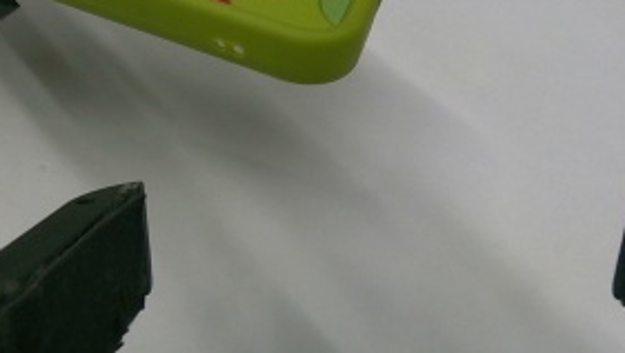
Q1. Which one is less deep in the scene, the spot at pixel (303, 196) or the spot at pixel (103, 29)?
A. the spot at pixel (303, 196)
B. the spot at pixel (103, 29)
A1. A.

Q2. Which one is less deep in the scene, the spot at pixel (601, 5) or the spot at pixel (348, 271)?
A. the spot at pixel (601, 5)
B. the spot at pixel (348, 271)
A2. B.

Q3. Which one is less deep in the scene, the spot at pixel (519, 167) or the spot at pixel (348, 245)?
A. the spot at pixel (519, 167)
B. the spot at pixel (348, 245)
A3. B.

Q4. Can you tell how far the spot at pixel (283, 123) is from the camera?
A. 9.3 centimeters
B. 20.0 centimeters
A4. B.

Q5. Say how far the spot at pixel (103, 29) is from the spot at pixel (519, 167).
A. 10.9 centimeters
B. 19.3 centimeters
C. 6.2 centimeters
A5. B.

